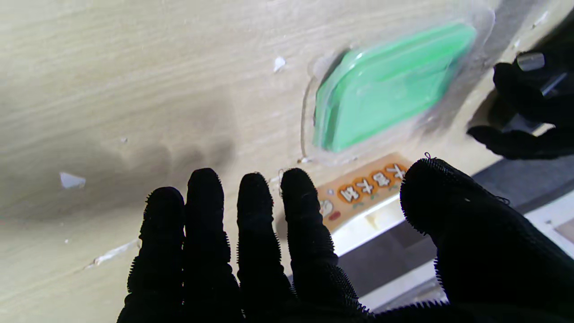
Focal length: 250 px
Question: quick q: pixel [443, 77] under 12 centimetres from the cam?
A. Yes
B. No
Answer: B

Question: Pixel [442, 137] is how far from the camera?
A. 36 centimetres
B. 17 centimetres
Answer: A

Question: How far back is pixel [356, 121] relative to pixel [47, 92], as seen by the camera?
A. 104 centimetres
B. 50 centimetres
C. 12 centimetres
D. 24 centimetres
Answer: C

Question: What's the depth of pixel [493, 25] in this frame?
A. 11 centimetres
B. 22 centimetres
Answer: B

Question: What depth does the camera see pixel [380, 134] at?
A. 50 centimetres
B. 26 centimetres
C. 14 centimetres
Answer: B

